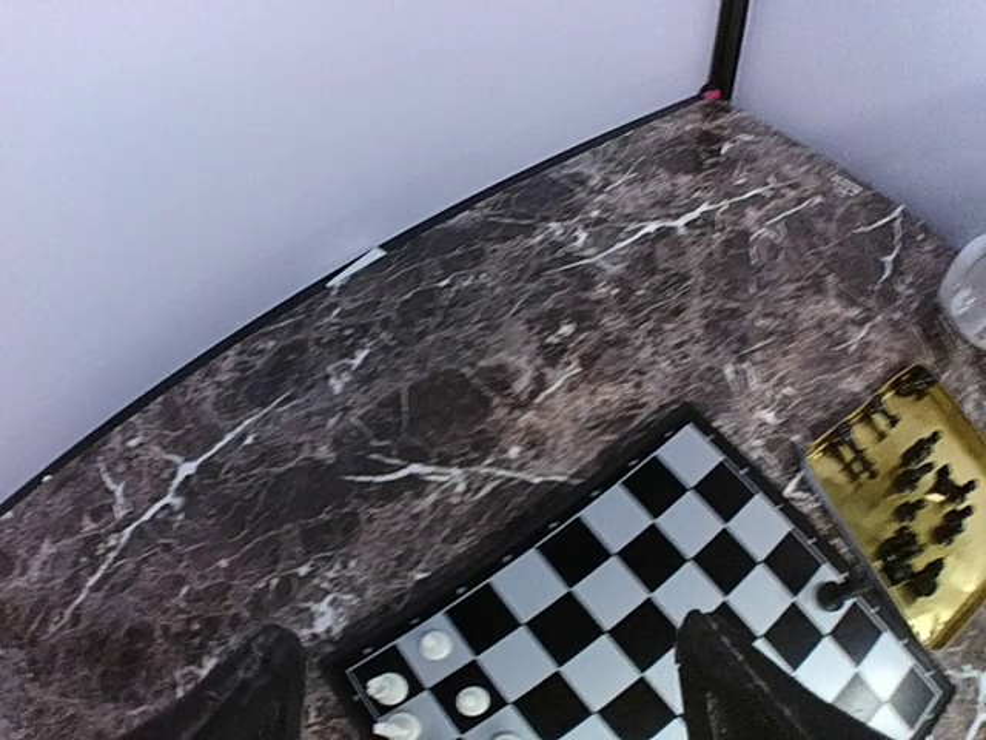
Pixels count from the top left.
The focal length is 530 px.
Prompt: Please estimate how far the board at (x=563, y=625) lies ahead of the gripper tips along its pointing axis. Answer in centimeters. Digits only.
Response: 12

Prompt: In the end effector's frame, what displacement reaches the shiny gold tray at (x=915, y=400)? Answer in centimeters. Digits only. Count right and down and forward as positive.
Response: [35, 7, 23]

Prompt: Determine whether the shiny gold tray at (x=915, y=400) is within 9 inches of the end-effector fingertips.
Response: Nope

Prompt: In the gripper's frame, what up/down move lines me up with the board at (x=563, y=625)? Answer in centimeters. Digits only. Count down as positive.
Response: 14

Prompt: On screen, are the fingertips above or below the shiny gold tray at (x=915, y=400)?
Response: Below

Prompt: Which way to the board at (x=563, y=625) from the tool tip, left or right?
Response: right

